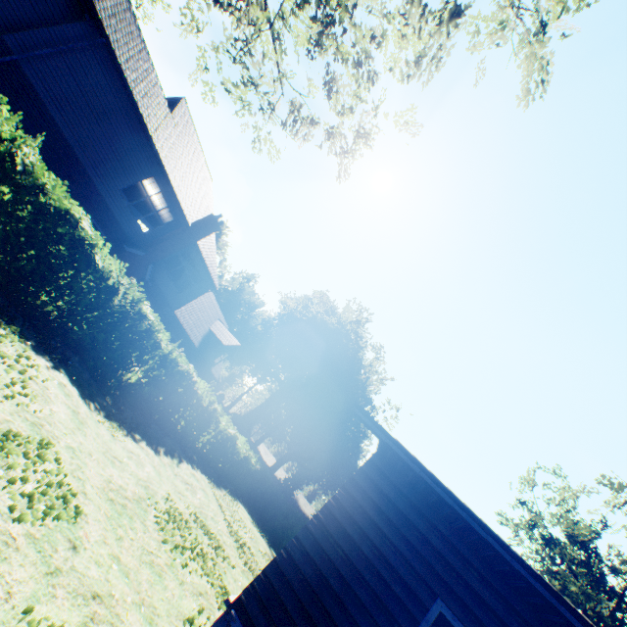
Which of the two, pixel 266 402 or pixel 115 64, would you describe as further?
pixel 266 402

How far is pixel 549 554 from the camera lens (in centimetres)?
2892

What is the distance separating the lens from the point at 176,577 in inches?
252

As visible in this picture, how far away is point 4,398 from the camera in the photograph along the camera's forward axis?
470 centimetres

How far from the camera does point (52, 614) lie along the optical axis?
10.2 ft

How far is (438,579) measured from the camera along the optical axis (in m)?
4.96

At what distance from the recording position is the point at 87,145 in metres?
14.5

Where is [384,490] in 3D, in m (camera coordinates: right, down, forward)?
(1.32, 3.27, 5.80)

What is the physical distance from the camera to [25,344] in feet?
21.6

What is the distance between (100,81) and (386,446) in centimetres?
1820

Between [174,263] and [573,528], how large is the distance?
4025 cm

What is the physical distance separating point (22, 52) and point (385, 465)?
1864 cm

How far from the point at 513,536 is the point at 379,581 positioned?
40.4 m

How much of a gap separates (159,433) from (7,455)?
30.6 ft

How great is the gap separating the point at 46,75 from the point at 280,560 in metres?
18.4

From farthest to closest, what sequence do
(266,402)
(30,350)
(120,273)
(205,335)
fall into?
(266,402)
(205,335)
(120,273)
(30,350)

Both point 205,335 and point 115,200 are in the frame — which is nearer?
point 115,200

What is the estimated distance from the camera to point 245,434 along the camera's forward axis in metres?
40.9

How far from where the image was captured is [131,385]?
11.7m

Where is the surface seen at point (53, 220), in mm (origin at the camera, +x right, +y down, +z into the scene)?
(-6099, -2171, 7352)

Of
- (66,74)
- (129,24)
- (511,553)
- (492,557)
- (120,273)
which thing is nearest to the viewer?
(511,553)

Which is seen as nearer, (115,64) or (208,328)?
(115,64)

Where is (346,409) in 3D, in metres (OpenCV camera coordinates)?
(5.36, 15.59, 51.16)
